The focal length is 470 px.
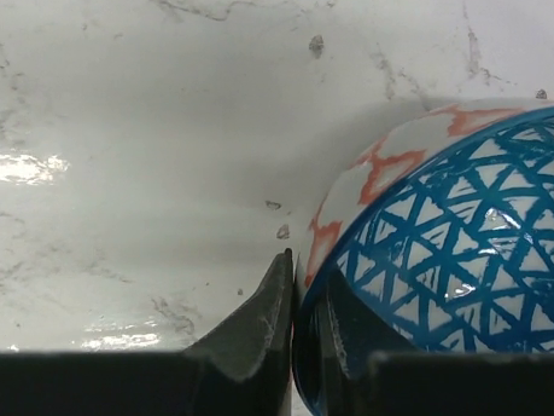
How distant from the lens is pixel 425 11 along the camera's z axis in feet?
0.489

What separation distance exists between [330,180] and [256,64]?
0.047 meters

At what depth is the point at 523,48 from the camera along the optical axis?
0.164 meters

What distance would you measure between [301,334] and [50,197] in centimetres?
8.4

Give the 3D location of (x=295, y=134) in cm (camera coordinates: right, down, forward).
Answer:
(0.6, -2.4, 15.5)

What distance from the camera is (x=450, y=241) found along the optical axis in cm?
17.4

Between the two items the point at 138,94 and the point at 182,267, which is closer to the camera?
the point at 138,94

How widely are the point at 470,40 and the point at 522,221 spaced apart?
7.0 centimetres

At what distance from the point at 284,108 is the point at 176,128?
34 millimetres

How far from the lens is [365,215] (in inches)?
4.41

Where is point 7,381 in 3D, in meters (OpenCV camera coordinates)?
(-0.019, 0.012, 0.035)

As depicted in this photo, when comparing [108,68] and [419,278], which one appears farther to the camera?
[419,278]

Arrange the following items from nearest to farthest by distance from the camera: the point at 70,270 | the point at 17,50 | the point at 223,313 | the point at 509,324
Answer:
the point at 223,313 → the point at 17,50 → the point at 70,270 → the point at 509,324

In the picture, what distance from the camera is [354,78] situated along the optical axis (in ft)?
0.499

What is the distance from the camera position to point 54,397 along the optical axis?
0.111 ft

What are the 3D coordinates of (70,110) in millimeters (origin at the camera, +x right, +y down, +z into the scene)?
(-57, -27, 135)

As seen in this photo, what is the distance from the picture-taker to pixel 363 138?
161 mm

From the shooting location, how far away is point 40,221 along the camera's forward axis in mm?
145

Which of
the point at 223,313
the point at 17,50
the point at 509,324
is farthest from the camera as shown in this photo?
the point at 509,324

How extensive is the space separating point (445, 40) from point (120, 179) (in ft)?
0.379

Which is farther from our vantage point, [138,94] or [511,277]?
[511,277]

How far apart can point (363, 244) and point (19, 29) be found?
0.389ft

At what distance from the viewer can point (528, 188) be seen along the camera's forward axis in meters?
0.163
